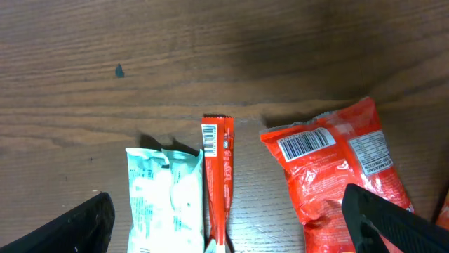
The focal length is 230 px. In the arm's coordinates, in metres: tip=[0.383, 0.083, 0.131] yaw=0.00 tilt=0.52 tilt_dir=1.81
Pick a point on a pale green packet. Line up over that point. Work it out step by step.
Pale green packet: at (164, 171)
Going straight down, the gripper lands at: (241, 170)
Error right in the image ≈ -0.072 m
Error up in the image ≈ 0.000 m
Image right, in the arm's axes = (cos(yaw), sin(yaw)) = (cos(0.00), sin(0.00)) = (1.000, 0.000)
Image up, in the arm's axes = (-sin(yaw), cos(yaw)) = (0.000, 1.000)
Move = error right × image right + error up × image up = -0.072 × (1.000, 0.000) + 0.000 × (0.000, 1.000) = (-0.072, 0.000) m
Goal = tip + move = (0.383, 0.083) + (-0.072, 0.000) = (0.311, 0.083) m
Length of the move = √((-0.072)² + 0.000²) = 0.072 m
Already lined up (within 0.02 m)? 0.072 ≥ 0.02, so no
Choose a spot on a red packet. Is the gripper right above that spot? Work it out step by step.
Red packet: at (217, 126)
Going straight down, the gripper lands at: (241, 170)
Error right in the image ≈ -0.023 m
Error up in the image ≈ 0.045 m
Image right, in the arm's axes = (cos(yaw), sin(yaw)) = (cos(0.00), sin(0.00)) = (1.000, 0.000)
Image up, in the arm's axes = (-sin(yaw), cos(yaw)) = (0.000, 1.000)
Move = error right × image right + error up × image up = -0.023 × (1.000, 0.000) + 0.045 × (0.000, 1.000) = (-0.023, 0.045) m
Goal = tip + move = (0.383, 0.083) + (-0.023, 0.045) = (0.360, 0.128) m
Length of the move = √((-0.023)² + 0.045²) = 0.051 m
Lined up (within 0.02 m)? 0.051 ≥ 0.02, so no
